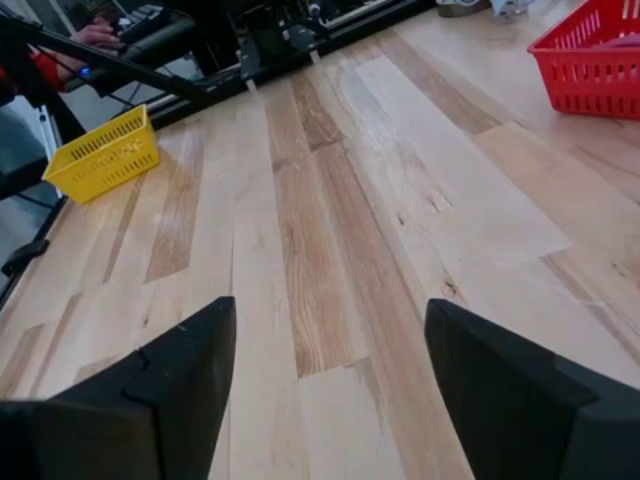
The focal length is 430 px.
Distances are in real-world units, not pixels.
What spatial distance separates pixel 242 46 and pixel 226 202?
1.387 feet

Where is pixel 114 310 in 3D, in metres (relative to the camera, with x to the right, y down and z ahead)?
(-0.179, 0.061, 0.363)

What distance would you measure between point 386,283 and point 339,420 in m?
0.094

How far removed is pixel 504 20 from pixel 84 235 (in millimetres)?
564

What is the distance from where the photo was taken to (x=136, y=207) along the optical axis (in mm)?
503

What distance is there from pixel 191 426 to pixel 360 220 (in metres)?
0.277

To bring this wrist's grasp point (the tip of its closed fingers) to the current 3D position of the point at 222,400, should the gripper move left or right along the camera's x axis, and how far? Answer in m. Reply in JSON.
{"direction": "left", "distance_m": 0.024}

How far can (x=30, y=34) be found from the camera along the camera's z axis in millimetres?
587

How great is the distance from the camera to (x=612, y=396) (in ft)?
0.207

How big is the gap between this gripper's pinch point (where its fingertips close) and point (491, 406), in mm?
43

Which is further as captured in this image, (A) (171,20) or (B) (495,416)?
(A) (171,20)

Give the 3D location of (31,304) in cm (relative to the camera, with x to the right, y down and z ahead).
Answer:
(-29.5, 6.6, 41.9)

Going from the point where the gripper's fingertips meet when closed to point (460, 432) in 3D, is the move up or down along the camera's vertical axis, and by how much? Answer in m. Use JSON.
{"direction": "down", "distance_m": 0.021}

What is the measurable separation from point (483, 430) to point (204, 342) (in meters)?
0.054

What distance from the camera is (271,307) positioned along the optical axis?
0.988ft

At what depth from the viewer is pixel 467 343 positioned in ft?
0.282

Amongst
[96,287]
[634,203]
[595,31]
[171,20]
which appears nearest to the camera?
[634,203]

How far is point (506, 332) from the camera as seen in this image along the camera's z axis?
0.086 meters

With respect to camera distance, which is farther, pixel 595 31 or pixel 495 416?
pixel 595 31

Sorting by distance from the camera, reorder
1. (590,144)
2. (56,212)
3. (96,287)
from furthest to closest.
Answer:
(56,212)
(96,287)
(590,144)

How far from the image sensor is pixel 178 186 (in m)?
0.507

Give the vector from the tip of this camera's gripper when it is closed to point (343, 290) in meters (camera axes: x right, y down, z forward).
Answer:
(0.012, 0.015, 0.182)

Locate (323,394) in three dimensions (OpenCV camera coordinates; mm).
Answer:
(1, 85, 238)

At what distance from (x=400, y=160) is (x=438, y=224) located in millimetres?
97

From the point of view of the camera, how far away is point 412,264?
28.7 cm

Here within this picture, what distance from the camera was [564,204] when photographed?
0.282m

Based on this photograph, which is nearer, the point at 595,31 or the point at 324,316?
the point at 324,316
